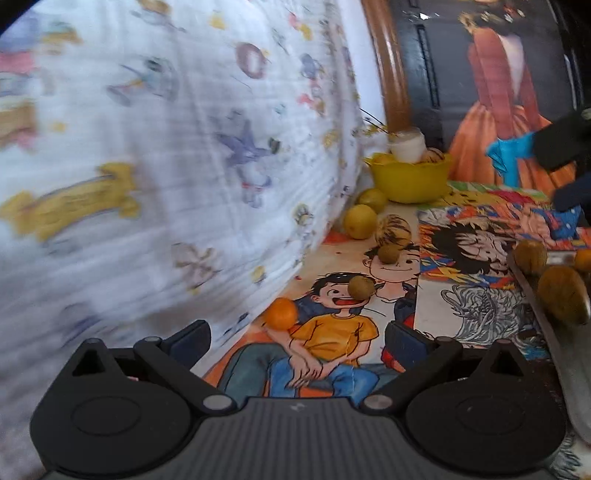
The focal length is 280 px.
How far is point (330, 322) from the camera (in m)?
0.257
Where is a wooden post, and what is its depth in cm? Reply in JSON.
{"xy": [388, 66], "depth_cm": 56.3}
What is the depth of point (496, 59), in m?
0.557
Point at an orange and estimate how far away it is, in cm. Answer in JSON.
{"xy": [282, 313], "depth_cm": 25.0}
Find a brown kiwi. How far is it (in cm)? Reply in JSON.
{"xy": [361, 287], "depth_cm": 27.7}
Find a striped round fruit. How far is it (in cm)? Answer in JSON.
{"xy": [393, 229], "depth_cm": 35.2}
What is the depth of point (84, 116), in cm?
8.3
